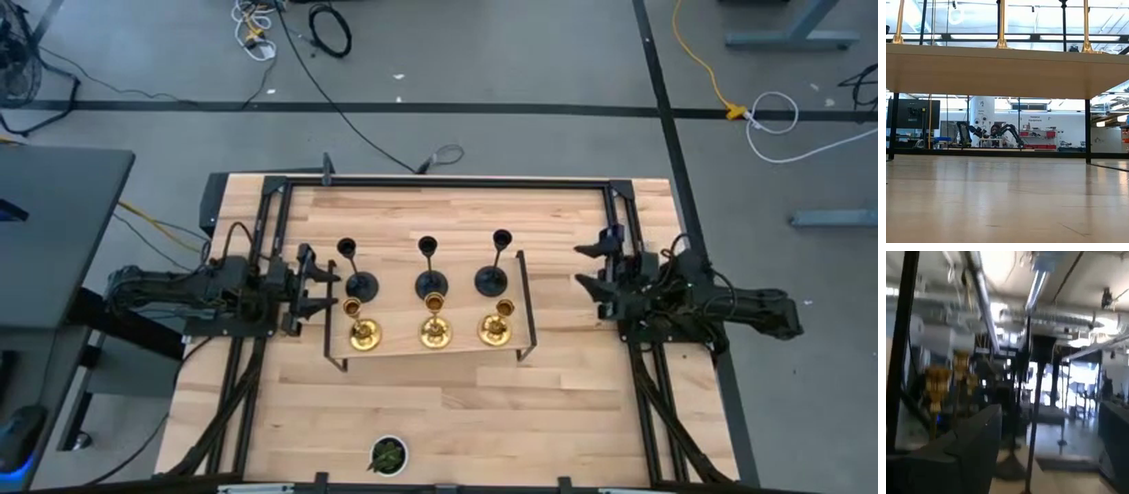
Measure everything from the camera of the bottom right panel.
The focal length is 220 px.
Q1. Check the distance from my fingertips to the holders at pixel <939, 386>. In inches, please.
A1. Approximately 6.1 in.

